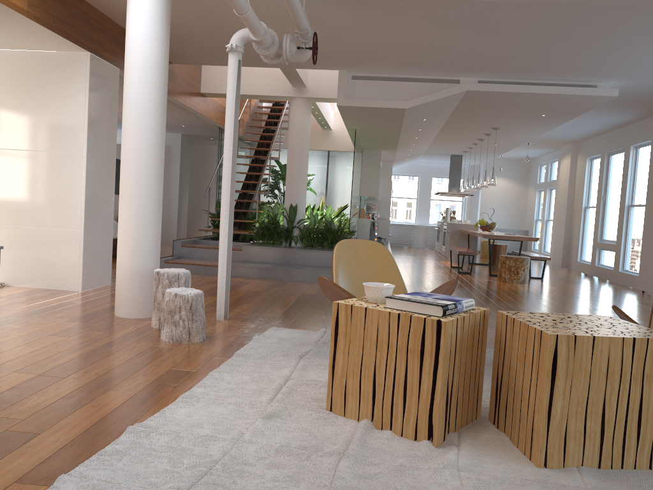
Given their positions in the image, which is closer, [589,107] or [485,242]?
[589,107]

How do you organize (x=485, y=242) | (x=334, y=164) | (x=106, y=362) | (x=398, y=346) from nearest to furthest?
(x=398, y=346) < (x=106, y=362) < (x=334, y=164) < (x=485, y=242)

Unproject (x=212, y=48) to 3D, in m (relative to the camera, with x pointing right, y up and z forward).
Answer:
(-1.31, 2.26, 6.53)

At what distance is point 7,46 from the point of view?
17.4 feet

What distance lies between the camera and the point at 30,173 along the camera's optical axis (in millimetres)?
5453

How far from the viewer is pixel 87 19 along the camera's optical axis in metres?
5.23

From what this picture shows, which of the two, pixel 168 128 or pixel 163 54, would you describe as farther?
pixel 168 128

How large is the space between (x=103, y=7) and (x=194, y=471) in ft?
16.0

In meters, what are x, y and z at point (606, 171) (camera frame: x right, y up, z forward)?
(5.26, 1.37, 10.61)

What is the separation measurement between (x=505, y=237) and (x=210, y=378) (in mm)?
7136

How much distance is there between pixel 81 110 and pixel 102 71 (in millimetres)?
493

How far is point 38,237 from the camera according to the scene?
5.48 metres

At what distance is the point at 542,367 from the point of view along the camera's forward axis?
2148 mm

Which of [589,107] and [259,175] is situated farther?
[259,175]

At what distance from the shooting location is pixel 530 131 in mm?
9825

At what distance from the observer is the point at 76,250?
5449 millimetres

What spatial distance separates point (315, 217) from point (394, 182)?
29.2 ft

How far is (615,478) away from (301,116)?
702cm

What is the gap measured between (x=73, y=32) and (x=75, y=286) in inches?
92.0

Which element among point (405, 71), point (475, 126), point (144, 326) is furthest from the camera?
point (475, 126)

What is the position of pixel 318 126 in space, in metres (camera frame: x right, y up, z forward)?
(-0.18, 2.64, 12.62)

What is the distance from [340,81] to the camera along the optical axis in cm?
717

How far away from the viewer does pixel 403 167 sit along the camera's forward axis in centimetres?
1694
